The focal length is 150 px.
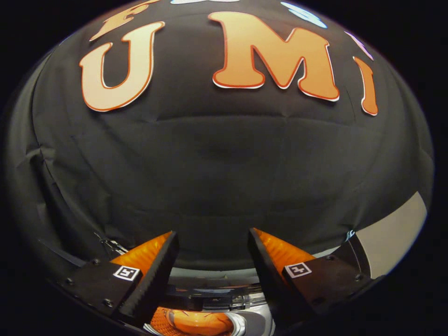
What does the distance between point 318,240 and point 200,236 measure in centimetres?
61.5

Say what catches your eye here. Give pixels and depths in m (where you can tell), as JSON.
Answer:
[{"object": "washing machine", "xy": [214, 294]}, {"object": "black cloth wall", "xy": [218, 159], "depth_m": 0.421}]

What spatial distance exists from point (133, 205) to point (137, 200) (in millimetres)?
47

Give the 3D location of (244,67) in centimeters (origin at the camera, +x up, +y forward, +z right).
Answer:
(28.7, 29.9, 5.6)

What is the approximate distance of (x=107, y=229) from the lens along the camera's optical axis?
20.88 inches

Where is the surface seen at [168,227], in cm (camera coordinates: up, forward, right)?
(-28.0, 54.9, -22.2)

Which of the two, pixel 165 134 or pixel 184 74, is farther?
pixel 165 134

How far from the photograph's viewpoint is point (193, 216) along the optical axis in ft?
1.708

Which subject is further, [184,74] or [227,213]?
[227,213]

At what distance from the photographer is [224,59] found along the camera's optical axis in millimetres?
287

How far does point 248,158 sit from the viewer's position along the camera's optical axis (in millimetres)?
424

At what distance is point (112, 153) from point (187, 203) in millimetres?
324

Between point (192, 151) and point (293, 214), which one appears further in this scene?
point (293, 214)

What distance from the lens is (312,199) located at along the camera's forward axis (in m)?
0.506

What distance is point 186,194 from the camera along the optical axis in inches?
18.83

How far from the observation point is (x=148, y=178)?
449 millimetres

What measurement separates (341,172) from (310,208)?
0.205 m

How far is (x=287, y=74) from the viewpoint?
0.998ft
